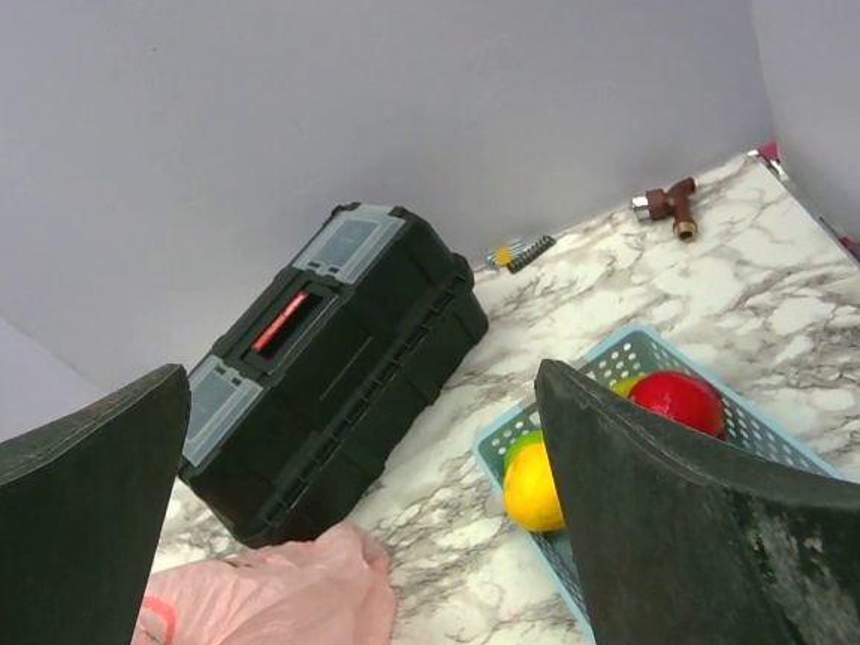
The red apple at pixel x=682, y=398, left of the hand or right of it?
Right.
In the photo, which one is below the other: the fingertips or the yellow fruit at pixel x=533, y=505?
The yellow fruit at pixel x=533, y=505.
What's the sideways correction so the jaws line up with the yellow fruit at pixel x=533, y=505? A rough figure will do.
Right by 0.12 m.
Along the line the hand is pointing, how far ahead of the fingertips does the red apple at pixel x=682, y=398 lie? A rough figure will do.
Around 0.16 m.
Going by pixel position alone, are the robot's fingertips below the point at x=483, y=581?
No.
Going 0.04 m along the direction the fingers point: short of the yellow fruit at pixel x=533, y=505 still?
Yes.
